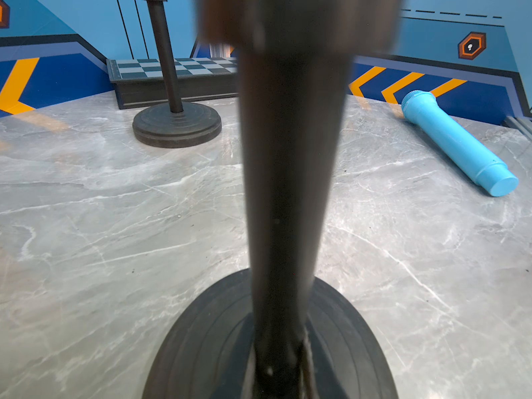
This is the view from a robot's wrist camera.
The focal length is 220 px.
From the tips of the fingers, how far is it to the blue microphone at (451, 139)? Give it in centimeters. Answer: about 32.8 centimeters
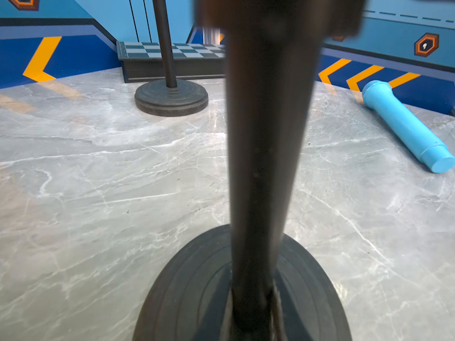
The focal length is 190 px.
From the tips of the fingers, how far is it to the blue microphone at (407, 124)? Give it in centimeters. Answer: about 32.4 centimeters
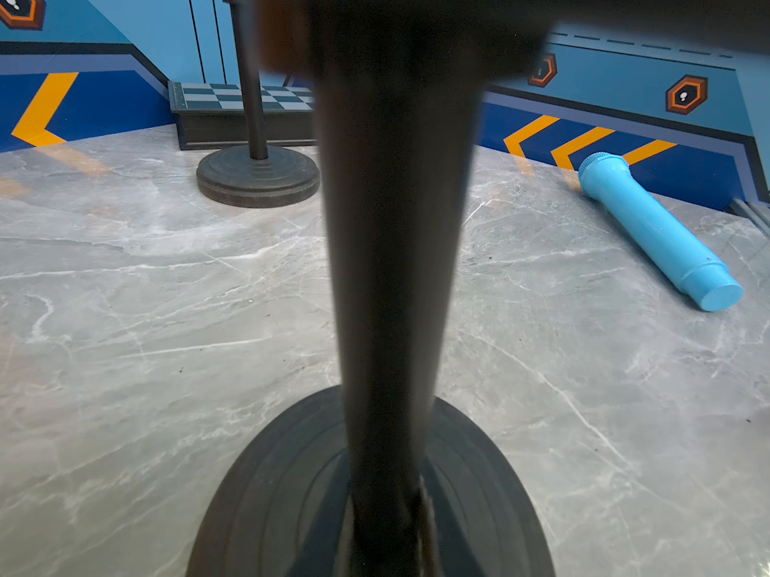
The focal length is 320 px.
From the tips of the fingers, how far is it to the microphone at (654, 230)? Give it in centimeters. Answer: about 32.1 centimeters
